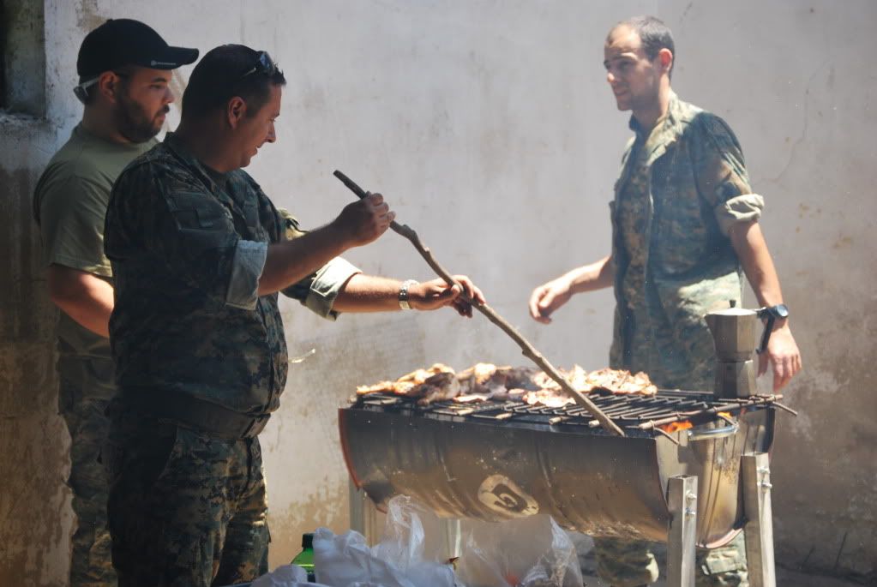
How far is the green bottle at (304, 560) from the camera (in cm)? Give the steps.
Edges: (308, 532), (309, 581)
True size: about 15.2 cm
Size in pixels = sqrt((309 - 308)^2 + (581 - 532)^2) = 49 px
Focal length: about 1030 px
Depth = focal length * true size / size in pixels = 1030 * 15.2 / 49 = 319.5 cm
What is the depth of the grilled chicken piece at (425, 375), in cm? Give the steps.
Edges: (401, 387), (454, 370)
True size: about 22.5 cm
Size in pixels = sqrt((454 - 401)^2 + (387 - 370)^2) = 56 px
Depth = focal length * true size / size in pixels = 1030 * 22.5 / 56 = 413.8 cm
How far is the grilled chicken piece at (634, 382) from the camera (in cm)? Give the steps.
Edges: (610, 370), (657, 391)
True size: about 19.9 cm
Size in pixels = sqrt((657 - 610)^2 + (391 - 370)^2) = 51 px
Depth = focal length * true size / size in pixels = 1030 * 19.9 / 51 = 401.9 cm
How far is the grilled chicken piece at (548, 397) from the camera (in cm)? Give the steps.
Edges: (522, 397), (574, 400)
True size: about 19.6 cm
Size in pixels = sqrt((574 - 522)^2 + (400 - 397)^2) = 52 px
Depth = focal length * true size / size in pixels = 1030 * 19.6 / 52 = 388.2 cm
